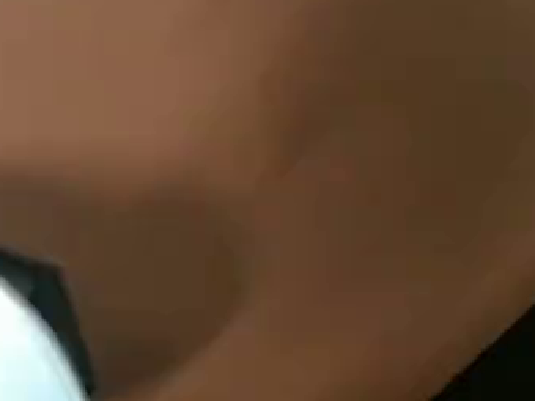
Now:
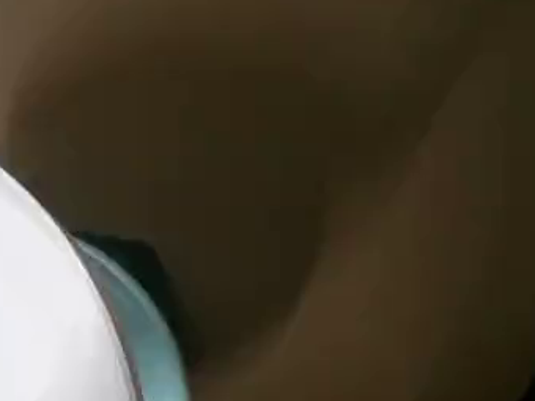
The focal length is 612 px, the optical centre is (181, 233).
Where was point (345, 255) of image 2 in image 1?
[254, 316]
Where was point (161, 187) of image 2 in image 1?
[84, 205]
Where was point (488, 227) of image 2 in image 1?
[390, 311]
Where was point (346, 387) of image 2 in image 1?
out of view
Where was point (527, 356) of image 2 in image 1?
out of view
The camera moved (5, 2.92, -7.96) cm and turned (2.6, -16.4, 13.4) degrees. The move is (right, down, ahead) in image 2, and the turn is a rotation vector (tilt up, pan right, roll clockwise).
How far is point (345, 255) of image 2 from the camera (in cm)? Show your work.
In image 1: (254, 316)
Lens distortion: small
Corrected for the turn = (254, 316) rotated by (-2.6, 16.4, -13.4) degrees = (466, 310)
Disparity in x = 466 - 345 = 121 px
Pixels from centre = 466 - 181 = 285 px
Depth = (focal length * move right - pixels from centre * move ahead) / disparity = (612 * 5 - 285 * (-7.96)) / 121 = (3060 - (-2268.6)) / 121 = 5328.6 / 121 = 44.0 cm
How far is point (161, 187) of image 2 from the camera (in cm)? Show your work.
In image 1: (84, 205)
Lens distortion: small
Corrected for the turn = (84, 205) rotated by (-2.6, 16.4, -13.4) degrees = (258, 235)
Disparity in x = 258 - 161 = 97 px
Pixels from centre = 258 - 181 = 77 px
Depth = (focal length * move right - pixels from centre * move ahead) / disparity = (612 * 5 - 77 * (-7.96)) / 97 = (3060 - (-612.92)) / 97 = 3672.92 / 97 = 37.9 cm
